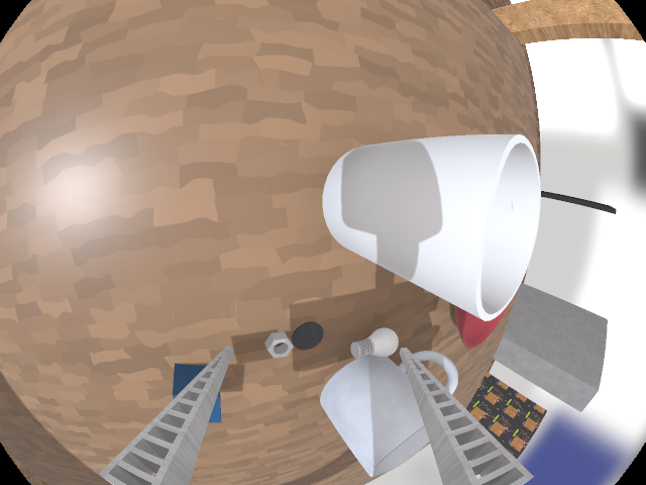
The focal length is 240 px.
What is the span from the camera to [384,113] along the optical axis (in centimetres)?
14.5

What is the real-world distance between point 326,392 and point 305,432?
0.078 m

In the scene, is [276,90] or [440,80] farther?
[440,80]

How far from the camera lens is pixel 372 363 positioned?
0.188 meters

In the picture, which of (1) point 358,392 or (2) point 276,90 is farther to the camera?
(1) point 358,392

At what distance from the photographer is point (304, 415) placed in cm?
18.9

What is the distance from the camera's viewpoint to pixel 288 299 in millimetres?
149

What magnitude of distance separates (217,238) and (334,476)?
1.530 ft

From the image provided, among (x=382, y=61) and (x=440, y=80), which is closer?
(x=382, y=61)

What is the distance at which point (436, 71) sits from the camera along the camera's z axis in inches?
6.17

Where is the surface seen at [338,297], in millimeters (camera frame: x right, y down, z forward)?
(11, 40, 166)

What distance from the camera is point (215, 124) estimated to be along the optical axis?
0.342 feet

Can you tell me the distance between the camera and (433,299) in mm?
224

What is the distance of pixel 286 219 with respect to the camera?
0.135 metres

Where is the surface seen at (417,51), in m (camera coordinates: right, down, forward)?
(0.080, -0.163, 0.143)

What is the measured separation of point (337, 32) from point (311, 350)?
0.231 m

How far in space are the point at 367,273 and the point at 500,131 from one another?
26.4cm
